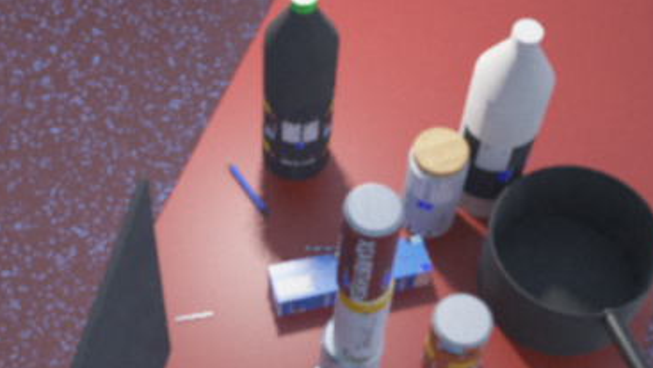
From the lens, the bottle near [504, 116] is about 5 ft away.
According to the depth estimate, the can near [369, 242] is 4 ft from the camera.
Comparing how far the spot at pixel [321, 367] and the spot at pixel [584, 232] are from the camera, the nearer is the spot at pixel [321, 367].
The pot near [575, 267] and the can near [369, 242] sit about 2 ft from each other.
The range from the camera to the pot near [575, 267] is 5 ft.
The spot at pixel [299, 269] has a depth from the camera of 5 ft.
